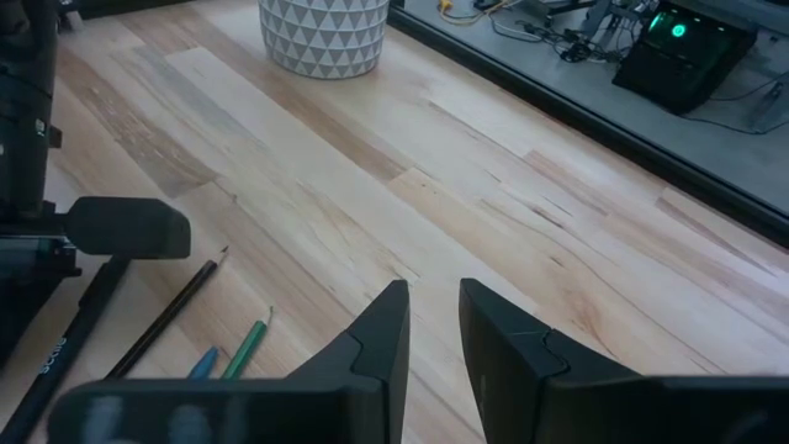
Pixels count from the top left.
Would the slim dark stick located at (125, 365) have to move leftward in the image to sit directly above or below the green pencil located at (244, 352)?
Options: no | yes
Answer:
no
Reading this photo right to left, which comes first, the green pencil located at (244, 352) or the slim dark stick located at (125, 365)?
Options: the slim dark stick | the green pencil
Answer:
the green pencil
If I add a logo on one half, which half makes it overlap the teal-blue pen located at (206, 364), left or right?
Options: left | right
Answer:
left
